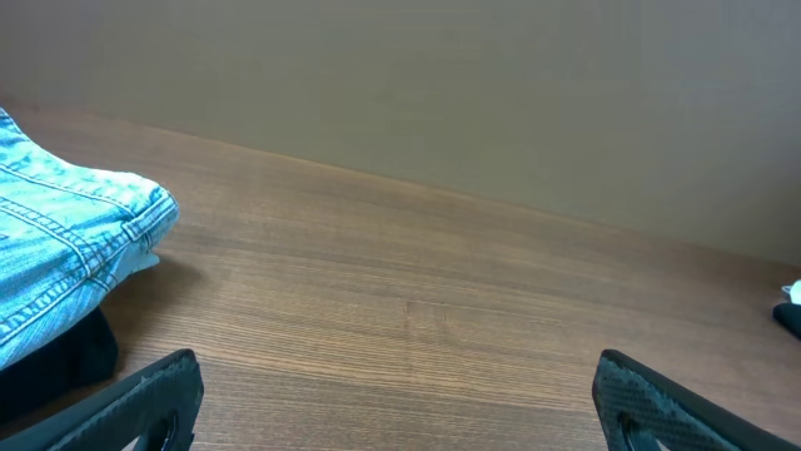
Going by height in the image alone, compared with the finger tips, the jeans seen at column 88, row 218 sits higher.
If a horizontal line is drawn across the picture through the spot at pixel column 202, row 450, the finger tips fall above it.
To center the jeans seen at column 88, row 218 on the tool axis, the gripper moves 20.1 cm left and 3.7 cm down.
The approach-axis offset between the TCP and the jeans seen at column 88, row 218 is 16.3 cm.
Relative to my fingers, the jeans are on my left.
